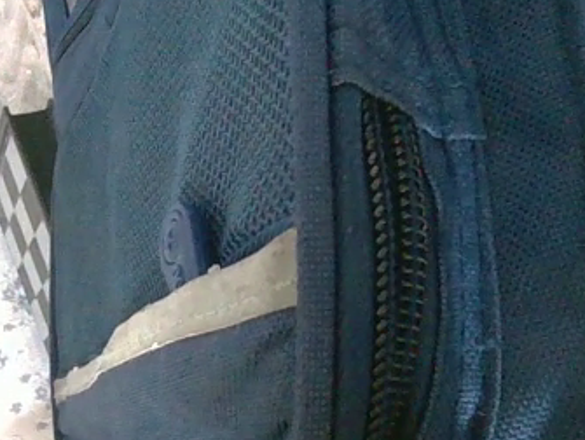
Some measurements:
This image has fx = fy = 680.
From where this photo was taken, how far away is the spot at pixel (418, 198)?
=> Roughly 8.0 cm.
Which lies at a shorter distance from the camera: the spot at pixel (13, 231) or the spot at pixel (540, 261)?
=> The spot at pixel (540, 261).
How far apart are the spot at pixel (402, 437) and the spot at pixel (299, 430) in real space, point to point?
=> Roughly 1.5 cm.
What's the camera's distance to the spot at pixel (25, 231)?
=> Roughly 62.8 cm.
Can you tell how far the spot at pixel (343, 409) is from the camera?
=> Roughly 7.6 cm.
